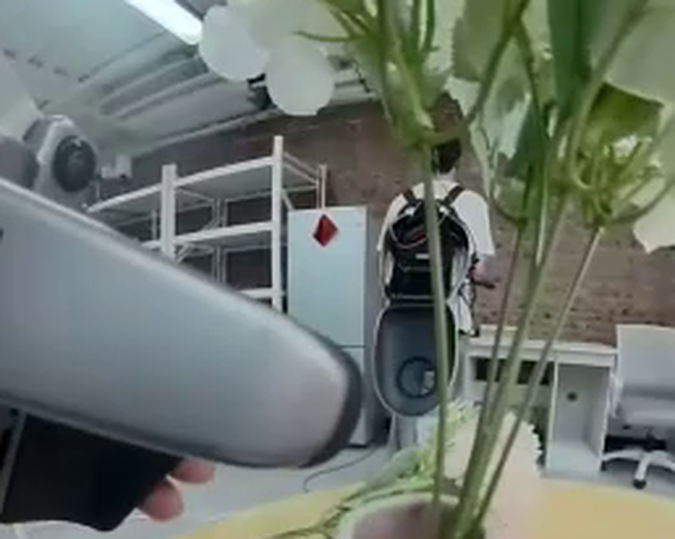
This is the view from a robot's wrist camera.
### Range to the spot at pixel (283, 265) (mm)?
2741 millimetres

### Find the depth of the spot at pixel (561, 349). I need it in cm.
189.3 centimetres

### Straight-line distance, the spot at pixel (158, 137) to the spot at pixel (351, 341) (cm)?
286.7 centimetres

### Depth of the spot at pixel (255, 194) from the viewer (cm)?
337.0 centimetres

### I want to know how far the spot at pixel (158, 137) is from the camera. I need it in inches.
153.1 inches

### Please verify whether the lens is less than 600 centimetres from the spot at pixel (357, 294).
yep

